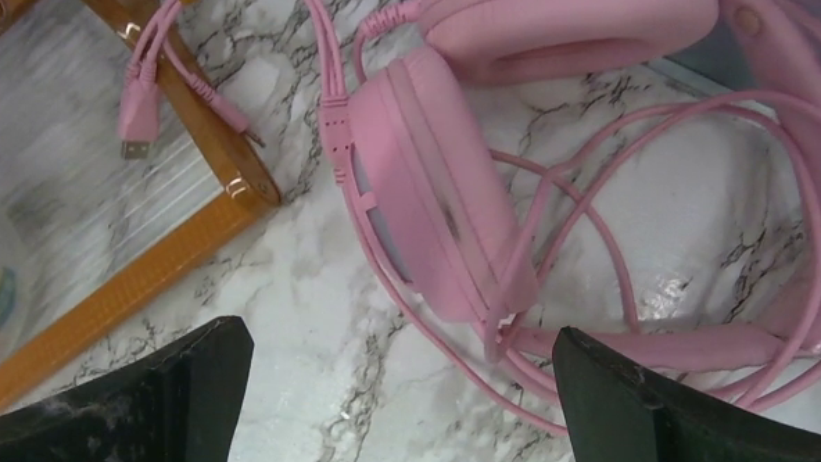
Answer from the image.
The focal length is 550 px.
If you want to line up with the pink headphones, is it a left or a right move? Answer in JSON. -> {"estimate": "right"}
